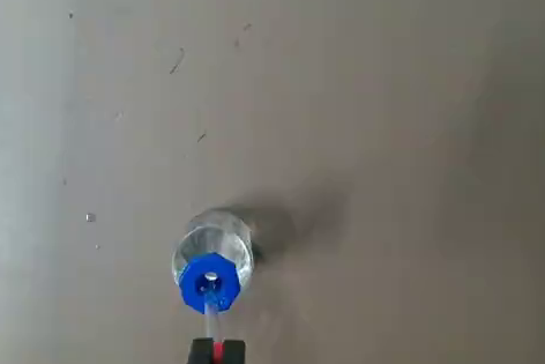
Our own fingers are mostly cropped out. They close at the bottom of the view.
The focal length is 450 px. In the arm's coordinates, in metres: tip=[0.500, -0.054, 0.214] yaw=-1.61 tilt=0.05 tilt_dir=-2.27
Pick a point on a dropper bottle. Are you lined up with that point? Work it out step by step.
Dropper bottle: pixel (211, 255)
Spot straight below the gripper: (224, 272)
Error right in the picture ≈ -0.007 m
Error up in the picture ≈ 0.010 m
Picture right, in the arm's axes = (cos(yaw), sin(yaw)) = (cos(-1.61), sin(-1.61)) = (-0.039, -0.999)
Picture up, in the arm's axes = (-sin(yaw), cos(yaw)) = (0.999, -0.039)
Move = error right · picture right + error up · picture up = -0.007 · (-0.039, -0.999) + 0.010 · (0.999, -0.039) = (0.010, 0.007) m
Target = tip + move = (0.500, -0.054) + (0.010, 0.007) = (0.510, -0.047) m
Distance to move = √(0.010² + 0.007²) = 0.012 m
Lined up (within 0.02 m)? 0.012 < 0.02, so yes
